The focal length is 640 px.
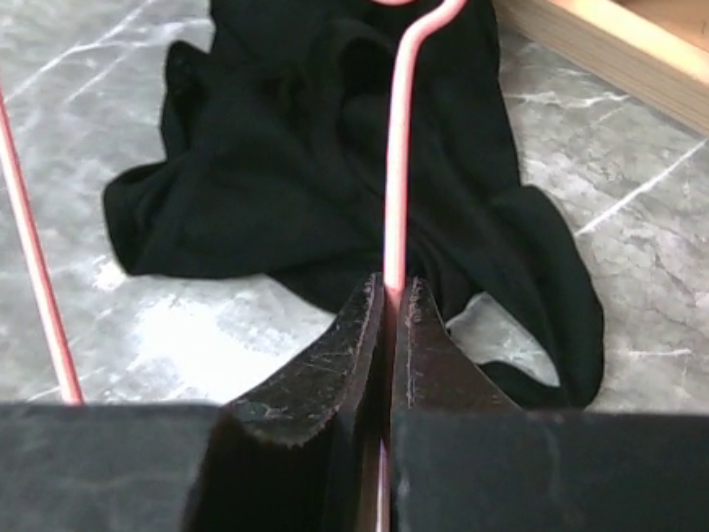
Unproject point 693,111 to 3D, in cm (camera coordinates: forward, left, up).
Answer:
(32.2, -18.2, 8.3)

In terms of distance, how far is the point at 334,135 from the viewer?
0.328 meters

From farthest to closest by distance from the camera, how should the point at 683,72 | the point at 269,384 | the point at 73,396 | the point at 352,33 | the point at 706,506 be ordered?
the point at 73,396 > the point at 352,33 > the point at 683,72 > the point at 269,384 > the point at 706,506

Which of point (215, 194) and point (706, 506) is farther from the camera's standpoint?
point (215, 194)

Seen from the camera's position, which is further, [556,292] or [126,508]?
[556,292]

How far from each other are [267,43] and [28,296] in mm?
211

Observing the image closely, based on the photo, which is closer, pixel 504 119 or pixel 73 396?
pixel 504 119

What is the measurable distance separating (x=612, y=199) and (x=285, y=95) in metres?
0.190

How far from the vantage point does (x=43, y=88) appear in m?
0.427

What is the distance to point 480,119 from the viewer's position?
343mm

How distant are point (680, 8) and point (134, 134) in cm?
34.0

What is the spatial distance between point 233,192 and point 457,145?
0.406 feet

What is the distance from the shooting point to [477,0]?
12.32 inches

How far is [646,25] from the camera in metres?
0.299

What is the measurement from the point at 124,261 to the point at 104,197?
0.037 m

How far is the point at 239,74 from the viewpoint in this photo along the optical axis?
0.344m

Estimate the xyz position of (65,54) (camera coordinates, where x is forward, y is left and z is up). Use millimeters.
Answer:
(428, 190, 139)

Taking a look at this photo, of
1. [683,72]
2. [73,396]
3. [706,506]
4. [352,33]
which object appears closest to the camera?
[706,506]

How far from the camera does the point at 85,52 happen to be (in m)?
0.425

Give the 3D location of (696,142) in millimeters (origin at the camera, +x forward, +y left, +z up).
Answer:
(338, -192, 69)

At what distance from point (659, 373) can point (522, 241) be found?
0.333 ft

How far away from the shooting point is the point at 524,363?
0.342m

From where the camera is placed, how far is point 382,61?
0.335m
